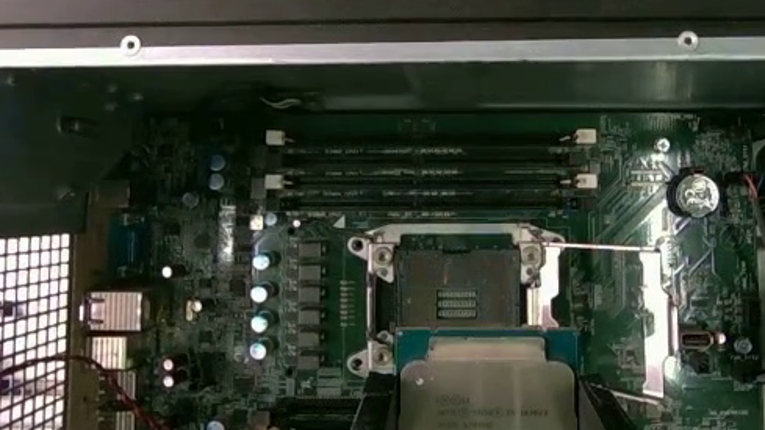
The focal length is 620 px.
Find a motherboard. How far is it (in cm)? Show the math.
Pixel: (288, 236)
Edge pixels: (99, 285), (756, 289)
Span in the image = sqrt((756 - 99)^2 + (289 - 285)^2) = 657 px
Real span ≈ 30.3 cm
Depth = focal length * real span / span in the image = 620 * 30.3 / 657 = 28.6 cm
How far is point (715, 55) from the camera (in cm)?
15.1
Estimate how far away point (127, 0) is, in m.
0.153
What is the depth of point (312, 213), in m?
0.297
